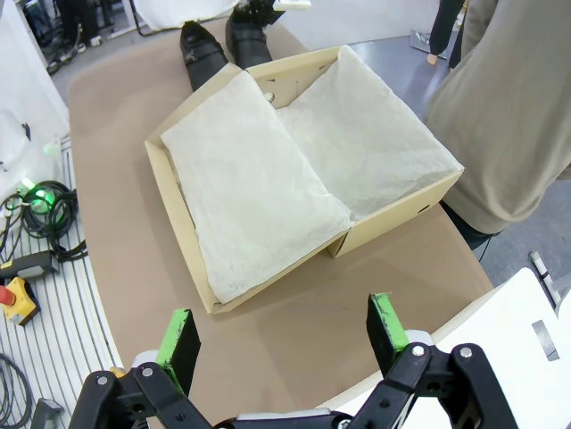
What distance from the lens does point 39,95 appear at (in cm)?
135.3

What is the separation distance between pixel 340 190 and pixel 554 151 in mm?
402

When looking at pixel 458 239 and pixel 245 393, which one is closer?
pixel 245 393

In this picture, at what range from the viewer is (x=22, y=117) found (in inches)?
53.66

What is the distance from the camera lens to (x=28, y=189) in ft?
1.970

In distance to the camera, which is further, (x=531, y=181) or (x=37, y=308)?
(x=37, y=308)

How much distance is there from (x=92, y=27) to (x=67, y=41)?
393 mm

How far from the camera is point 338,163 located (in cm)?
57.5

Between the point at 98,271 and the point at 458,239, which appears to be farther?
the point at 458,239

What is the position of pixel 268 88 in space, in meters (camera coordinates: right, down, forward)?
(-0.032, -0.247, 0.570)

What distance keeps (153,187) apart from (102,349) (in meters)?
0.340

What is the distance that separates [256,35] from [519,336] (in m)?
0.734

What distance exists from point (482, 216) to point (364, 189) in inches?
12.05

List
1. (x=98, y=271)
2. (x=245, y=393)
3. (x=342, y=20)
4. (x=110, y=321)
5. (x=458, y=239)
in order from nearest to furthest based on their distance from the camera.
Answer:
(x=245, y=393), (x=110, y=321), (x=98, y=271), (x=458, y=239), (x=342, y=20)

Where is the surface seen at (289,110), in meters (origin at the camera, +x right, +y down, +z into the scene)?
(0.007, -0.223, 0.624)

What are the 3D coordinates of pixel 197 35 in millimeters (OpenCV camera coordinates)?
(-196, -412, 618)

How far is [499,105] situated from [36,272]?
39.42 inches

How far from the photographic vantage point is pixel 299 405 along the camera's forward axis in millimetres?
399

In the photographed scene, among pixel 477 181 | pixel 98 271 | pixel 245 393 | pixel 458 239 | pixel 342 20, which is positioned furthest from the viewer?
pixel 342 20

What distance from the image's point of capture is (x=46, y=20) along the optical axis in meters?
2.047

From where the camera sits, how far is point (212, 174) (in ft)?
1.645

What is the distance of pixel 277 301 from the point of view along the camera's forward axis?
465 mm

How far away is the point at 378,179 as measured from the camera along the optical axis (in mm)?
547
